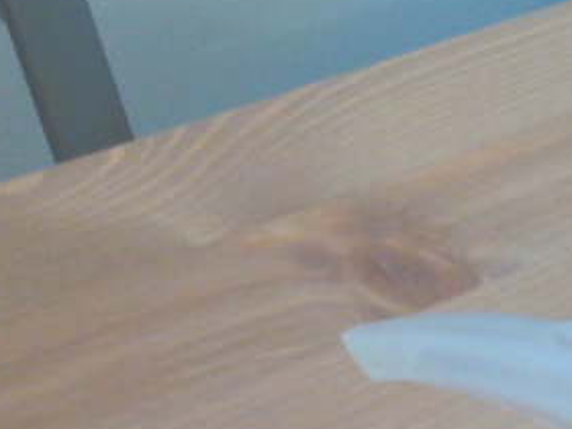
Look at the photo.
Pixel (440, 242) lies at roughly 35.8 centimetres from the camera.
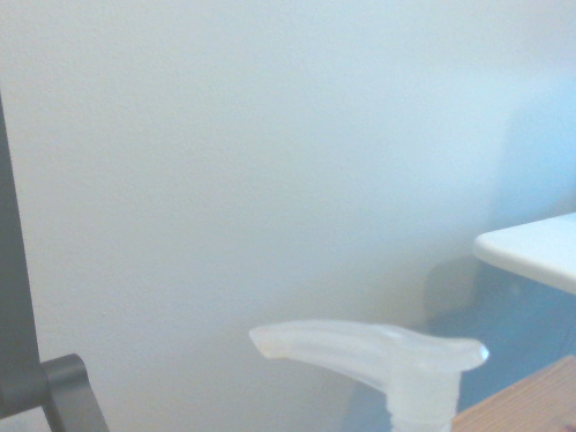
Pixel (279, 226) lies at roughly 81.8 centimetres from the camera.
